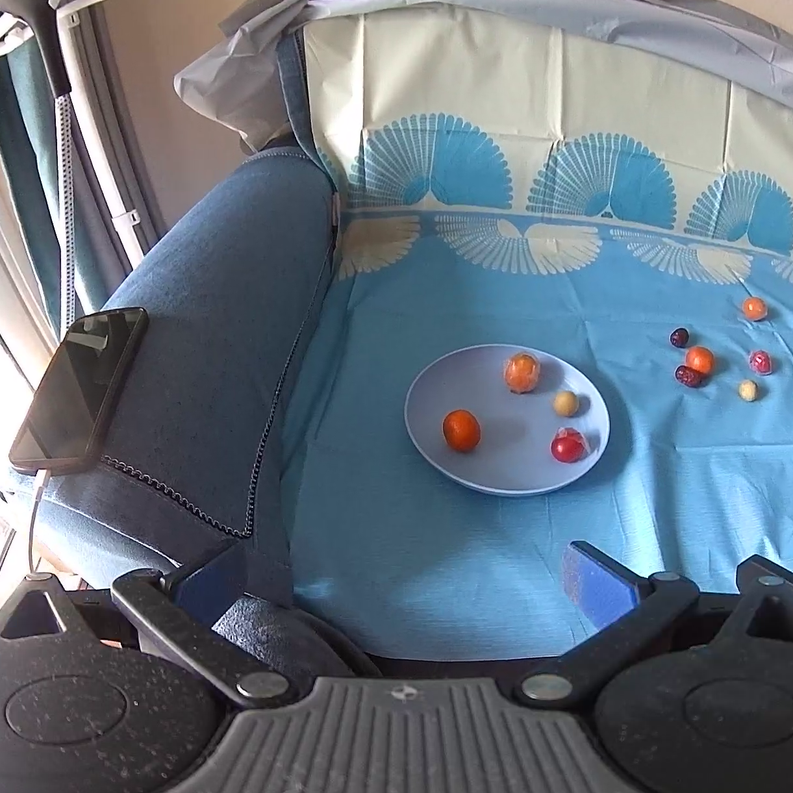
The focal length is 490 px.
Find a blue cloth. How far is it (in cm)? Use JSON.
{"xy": [423, 566], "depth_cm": 35.8}
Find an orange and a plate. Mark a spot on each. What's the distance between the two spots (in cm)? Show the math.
Orange: pixel (460, 423), depth ≈ 41.6 cm
Plate: pixel (514, 464), depth ≈ 41.5 cm
Offset in the image plane ≈ 5.9 cm
Depth offset = 41.6 - 41.5 = 0.1 cm
Distance = √(offset in the image plane² + depth offset²) = √(5.9² + 0.1²) = 5.9 cm
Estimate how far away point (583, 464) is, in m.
0.40
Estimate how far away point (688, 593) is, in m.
0.08
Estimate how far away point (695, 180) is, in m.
0.63
